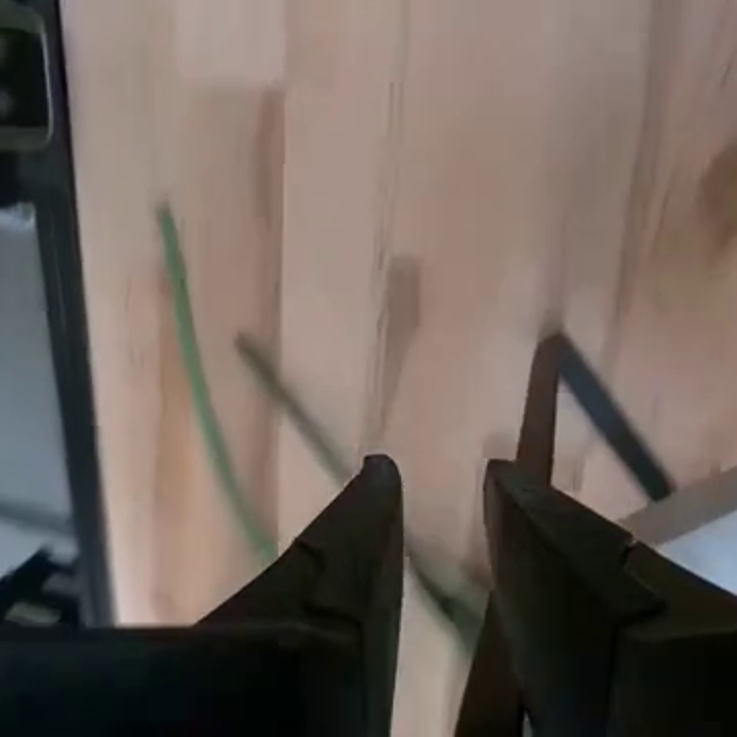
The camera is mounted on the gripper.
What's the remaining forward stroke to the thin green stem at x=197, y=389? Give it in centimeters.

The axial distance from the jaws to the thin green stem at x=197, y=389 is 17.5 cm.

Relative to the gripper, how far over to the left or right is the thin green stem at x=197, y=389? Give it in centimeters.

The sideways correction needed to align the end effector with the thin green stem at x=197, y=389 is 9.6 cm to the left.

